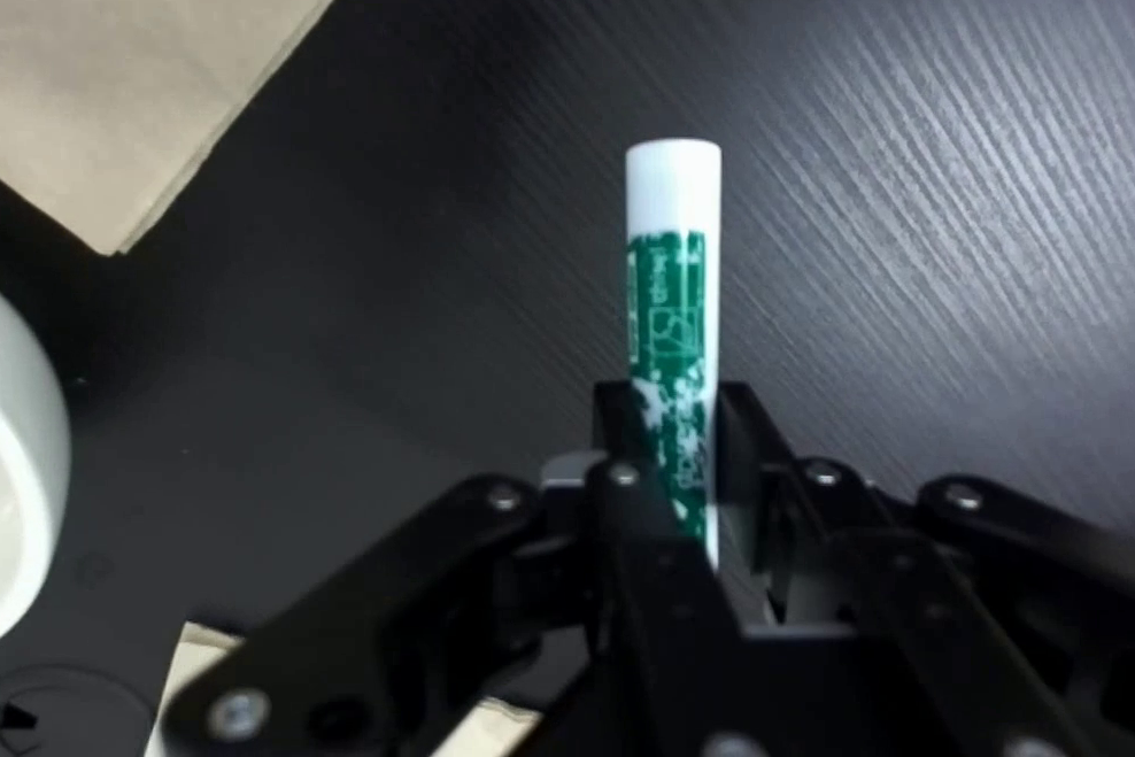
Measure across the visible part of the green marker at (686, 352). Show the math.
Real size: about 1.7 cm
Opposite edges: (630, 352), (717, 352)
Size in the image = 717 - 630 = 87 px
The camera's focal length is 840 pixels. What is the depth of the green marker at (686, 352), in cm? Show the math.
Depth = focal length * real size / size in the image = 840 * 1.7 / 87 = 16.4 cm
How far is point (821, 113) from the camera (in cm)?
22.1
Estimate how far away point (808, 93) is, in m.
0.22
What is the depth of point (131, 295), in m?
0.24
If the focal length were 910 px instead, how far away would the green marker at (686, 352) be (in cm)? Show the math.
Depth = focal length * real size / size in the image = 910 * 1.7 / 87 = 17.8 cm
